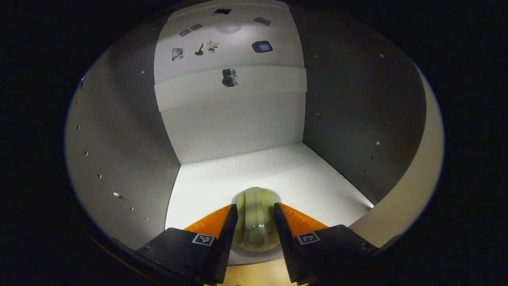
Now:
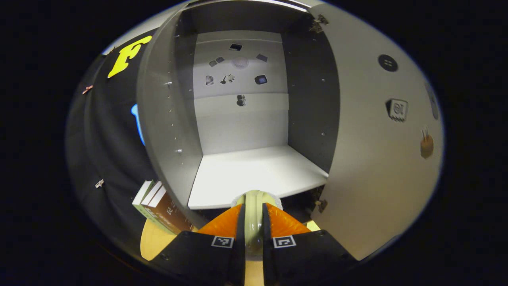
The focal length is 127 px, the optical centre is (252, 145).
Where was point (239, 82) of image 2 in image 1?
[226, 51]
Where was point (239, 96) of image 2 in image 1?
[227, 71]
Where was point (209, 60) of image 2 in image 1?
[180, 30]
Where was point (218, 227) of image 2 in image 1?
on the gripper
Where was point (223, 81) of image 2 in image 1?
[199, 51]
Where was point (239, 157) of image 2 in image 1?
[234, 169]
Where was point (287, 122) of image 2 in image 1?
[304, 110]
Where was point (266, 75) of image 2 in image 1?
[270, 41]
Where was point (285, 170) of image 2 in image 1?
[310, 197]
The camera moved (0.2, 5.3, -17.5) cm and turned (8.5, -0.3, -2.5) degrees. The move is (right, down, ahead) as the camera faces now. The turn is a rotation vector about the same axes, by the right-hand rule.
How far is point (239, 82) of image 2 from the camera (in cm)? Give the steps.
Match in image 1: (226, 51)
Lens distortion: too large to triangulate
Estimated depth ≈ 41.1 cm
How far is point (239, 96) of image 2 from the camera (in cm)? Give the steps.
Match in image 1: (227, 71)
Lens distortion: too large to triangulate
Estimated depth ≈ 42.4 cm
